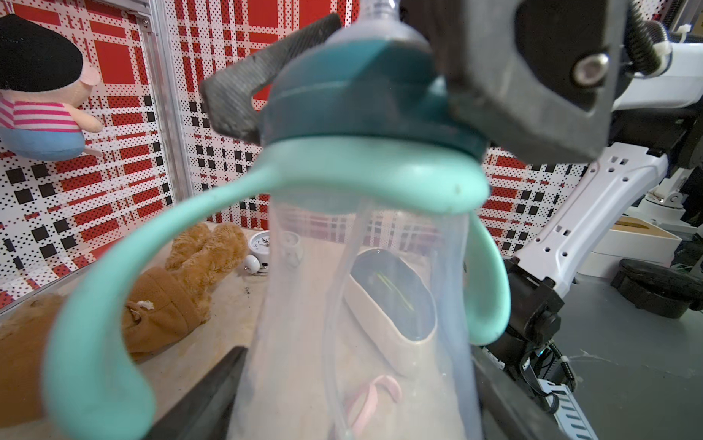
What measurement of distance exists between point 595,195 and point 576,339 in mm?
274

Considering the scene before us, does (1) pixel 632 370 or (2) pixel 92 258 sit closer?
(1) pixel 632 370

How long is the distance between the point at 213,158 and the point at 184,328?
0.47 meters

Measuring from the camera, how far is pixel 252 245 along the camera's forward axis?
0.53m

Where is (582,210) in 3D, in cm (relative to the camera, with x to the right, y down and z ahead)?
(29.4, -1.1, 32.4)

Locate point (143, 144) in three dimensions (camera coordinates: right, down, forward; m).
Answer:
(-0.503, -0.171, 0.617)

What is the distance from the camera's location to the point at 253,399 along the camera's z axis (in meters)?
0.07

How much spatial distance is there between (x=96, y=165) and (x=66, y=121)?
18.4cm

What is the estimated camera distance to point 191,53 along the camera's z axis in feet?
1.96

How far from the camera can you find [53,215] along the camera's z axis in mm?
479

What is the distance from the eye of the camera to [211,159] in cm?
69.8

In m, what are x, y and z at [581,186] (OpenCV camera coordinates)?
(0.305, -0.042, 0.338)

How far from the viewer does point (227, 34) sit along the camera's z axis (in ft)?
1.87

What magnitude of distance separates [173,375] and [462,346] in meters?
0.40

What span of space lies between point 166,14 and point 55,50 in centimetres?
30.1

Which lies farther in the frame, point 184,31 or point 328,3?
point 184,31

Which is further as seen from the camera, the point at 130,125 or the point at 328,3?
the point at 130,125

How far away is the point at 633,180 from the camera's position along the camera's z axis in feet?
1.00

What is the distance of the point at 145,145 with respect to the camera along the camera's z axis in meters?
0.62

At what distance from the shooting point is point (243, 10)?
21.54 inches

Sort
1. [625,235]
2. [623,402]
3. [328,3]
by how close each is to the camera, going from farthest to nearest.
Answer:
[625,235], [328,3], [623,402]

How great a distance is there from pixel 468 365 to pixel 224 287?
1.622 feet

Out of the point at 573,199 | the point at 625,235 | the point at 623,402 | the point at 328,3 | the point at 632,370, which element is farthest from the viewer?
the point at 625,235
